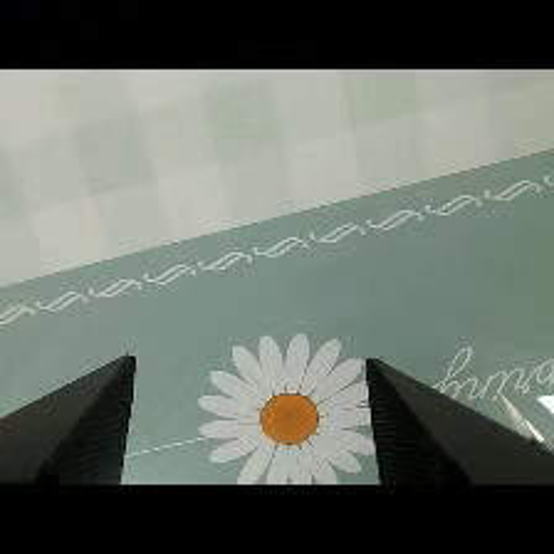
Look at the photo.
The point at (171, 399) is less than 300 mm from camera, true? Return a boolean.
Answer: false
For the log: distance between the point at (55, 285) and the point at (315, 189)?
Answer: 168 mm
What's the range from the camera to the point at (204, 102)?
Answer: 332 mm
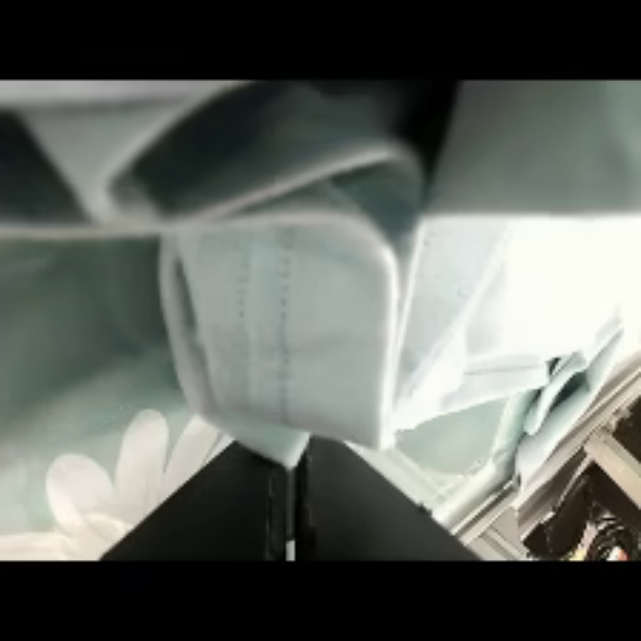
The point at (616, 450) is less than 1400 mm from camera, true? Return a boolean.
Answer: true
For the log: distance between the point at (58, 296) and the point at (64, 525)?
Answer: 64 mm
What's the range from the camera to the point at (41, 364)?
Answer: 121 mm
